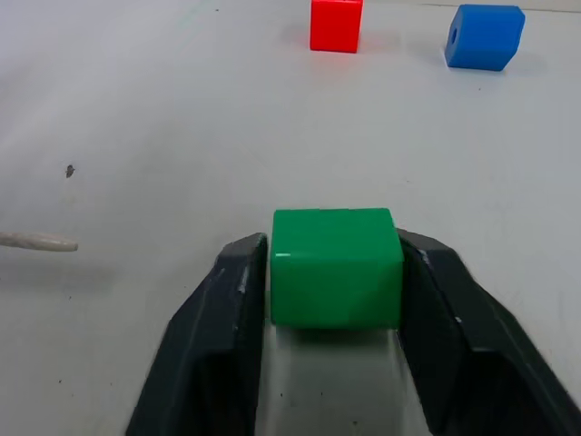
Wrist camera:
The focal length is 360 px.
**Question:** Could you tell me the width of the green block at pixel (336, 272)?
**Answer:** about 0.029 meters

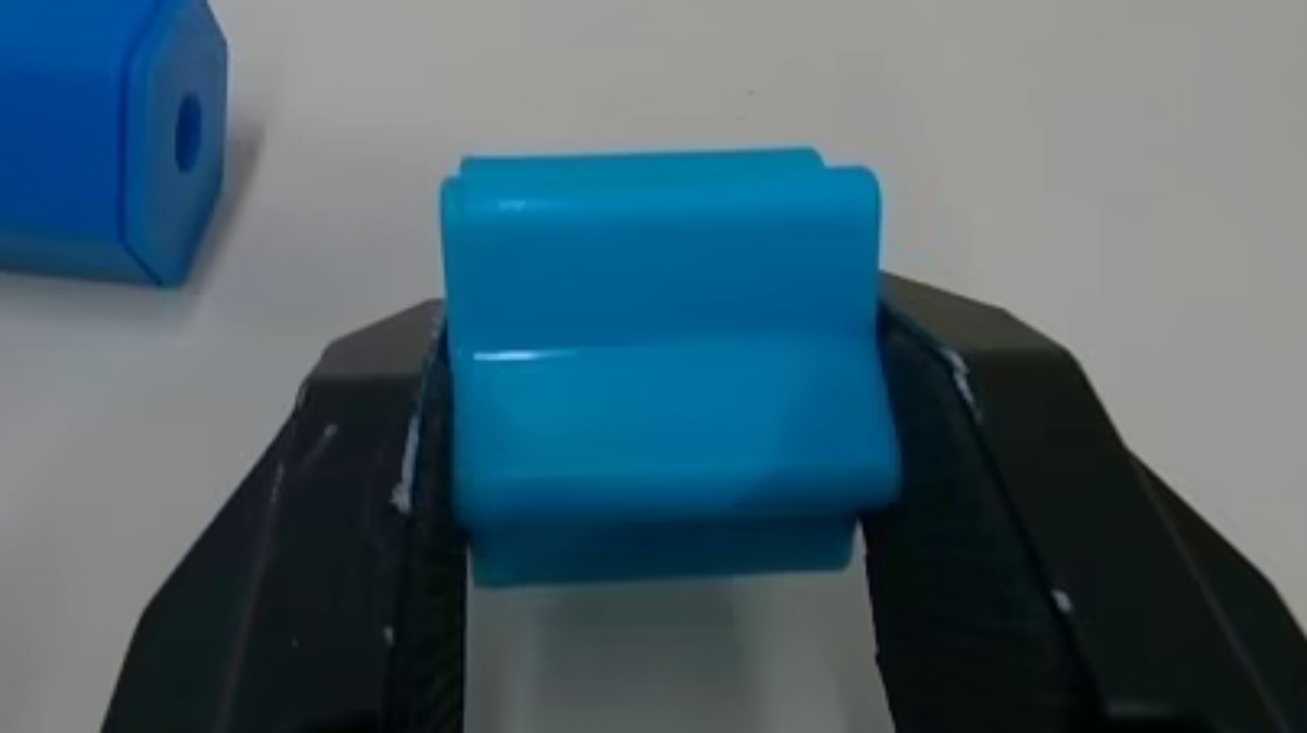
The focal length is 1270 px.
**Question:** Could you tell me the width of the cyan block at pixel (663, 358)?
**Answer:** about 0.029 meters

